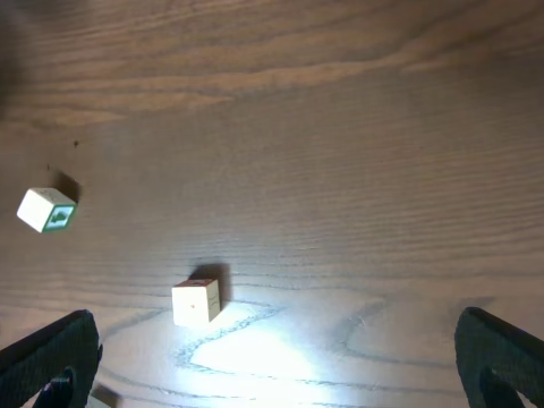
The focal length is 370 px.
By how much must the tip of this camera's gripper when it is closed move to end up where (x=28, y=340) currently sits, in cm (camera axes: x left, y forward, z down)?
(5.0, -1.9, -0.6)

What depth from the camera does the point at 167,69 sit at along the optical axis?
12.90 inches

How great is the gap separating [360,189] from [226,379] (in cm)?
20.1

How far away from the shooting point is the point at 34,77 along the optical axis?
356 mm

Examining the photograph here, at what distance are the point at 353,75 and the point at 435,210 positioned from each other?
125mm

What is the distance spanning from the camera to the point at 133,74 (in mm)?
335

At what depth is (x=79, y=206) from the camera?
13.73 inches

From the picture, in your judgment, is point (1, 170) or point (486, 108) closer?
point (486, 108)

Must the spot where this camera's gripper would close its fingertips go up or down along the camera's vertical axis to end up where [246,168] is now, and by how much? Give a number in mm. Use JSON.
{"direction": "up", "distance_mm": 65}

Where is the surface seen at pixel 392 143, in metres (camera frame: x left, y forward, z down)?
(-0.095, 0.290, -0.048)

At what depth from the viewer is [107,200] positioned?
13.49 inches

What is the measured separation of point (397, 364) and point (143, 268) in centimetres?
23.3

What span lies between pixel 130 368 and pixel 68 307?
0.085 m

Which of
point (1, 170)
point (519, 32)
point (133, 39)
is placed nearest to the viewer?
point (519, 32)

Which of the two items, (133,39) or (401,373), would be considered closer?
(401,373)

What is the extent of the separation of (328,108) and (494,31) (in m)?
0.134

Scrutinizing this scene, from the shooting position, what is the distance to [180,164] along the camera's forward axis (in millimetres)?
327

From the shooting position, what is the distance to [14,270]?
36.6cm

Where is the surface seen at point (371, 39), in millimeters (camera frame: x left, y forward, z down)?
(-79, 291, -131)

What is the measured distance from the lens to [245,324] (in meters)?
0.318

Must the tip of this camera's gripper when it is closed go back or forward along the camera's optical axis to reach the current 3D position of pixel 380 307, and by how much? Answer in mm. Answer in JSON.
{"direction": "forward", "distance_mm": 199}

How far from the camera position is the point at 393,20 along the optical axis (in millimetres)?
287

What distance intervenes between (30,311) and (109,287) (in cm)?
9.5

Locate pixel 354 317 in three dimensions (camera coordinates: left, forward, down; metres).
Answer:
(-0.067, 0.299, 0.092)

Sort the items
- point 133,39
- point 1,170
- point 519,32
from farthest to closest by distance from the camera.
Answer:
1. point 1,170
2. point 133,39
3. point 519,32

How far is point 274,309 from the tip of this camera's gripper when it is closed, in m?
0.224

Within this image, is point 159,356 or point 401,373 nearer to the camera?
point 401,373
